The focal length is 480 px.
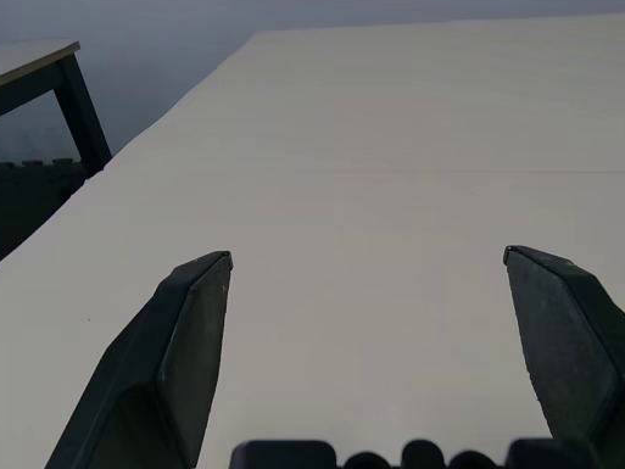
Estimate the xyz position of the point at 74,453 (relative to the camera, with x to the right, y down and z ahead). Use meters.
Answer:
(-0.033, 0.031, 0.068)

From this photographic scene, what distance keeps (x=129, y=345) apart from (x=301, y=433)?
0.421 feet

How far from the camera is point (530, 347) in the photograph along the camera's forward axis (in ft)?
0.350

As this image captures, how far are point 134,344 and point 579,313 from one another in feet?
0.268

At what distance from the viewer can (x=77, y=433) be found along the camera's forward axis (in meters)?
0.070

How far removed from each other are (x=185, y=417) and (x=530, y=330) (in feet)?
0.251

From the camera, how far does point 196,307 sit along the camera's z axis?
10.0 centimetres

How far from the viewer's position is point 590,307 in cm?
8.8

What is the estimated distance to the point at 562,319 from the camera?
0.094 metres

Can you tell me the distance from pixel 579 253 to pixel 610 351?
0.218 metres

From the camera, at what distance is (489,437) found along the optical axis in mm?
181

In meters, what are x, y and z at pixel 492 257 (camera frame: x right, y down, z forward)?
(0.105, 0.013, 0.274)

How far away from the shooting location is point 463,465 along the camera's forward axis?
5.9cm

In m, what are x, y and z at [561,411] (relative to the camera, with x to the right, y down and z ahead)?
(0.049, 0.035, 0.091)

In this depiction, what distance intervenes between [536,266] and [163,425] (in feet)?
0.277

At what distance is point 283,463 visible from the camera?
0.059 m

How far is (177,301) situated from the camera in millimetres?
96

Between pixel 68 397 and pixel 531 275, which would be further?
pixel 68 397
